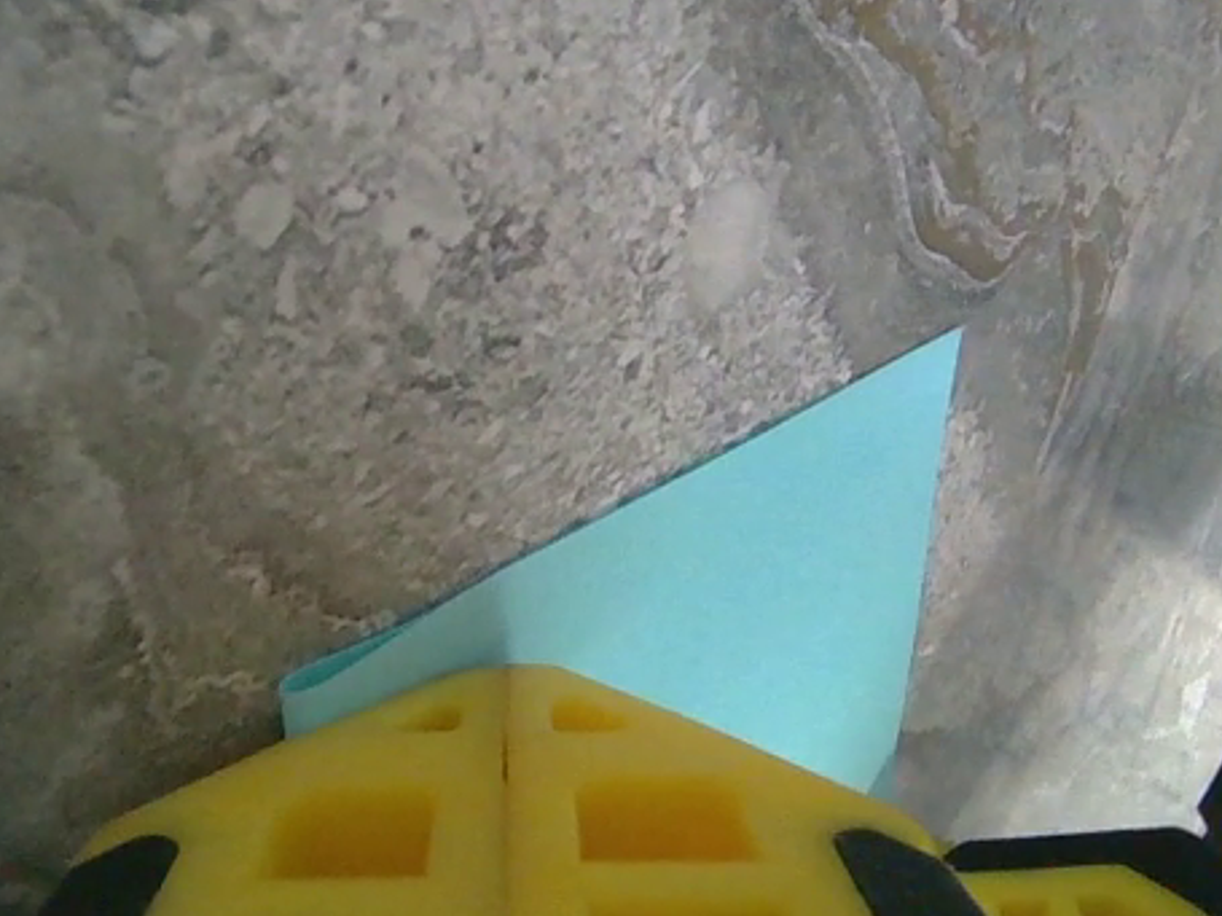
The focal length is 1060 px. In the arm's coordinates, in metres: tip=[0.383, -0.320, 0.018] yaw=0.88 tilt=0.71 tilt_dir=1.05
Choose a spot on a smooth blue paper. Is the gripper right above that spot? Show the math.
Smooth blue paper: pixel (745, 594)
Where the gripper would land: (486, 716)
Offset right in the image ≈ 0.038 m
Offset up in the image ≈ -0.004 m
Image right, in the arm's axes = (cos(yaw), sin(yaw)) = (cos(0.88), sin(0.88)) = (0.637, 0.771)
Image up, in the arm's axes = (-sin(yaw), cos(yaw)) = (-0.771, 0.637)
Move = offset right × image right + offset up × image up = 0.038 × (0.637, 0.771) + (-0.004) × (-0.771, 0.637) = (0.027, 0.027) m
Goal = tip + move = (0.383, -0.320) + (0.027, 0.027) = (0.410, -0.293) m
Distance to move = √(0.027² + 0.027²) = 0.038 m
Lined up (within 0.02 m)? 0.038 ≥ 0.02, so no
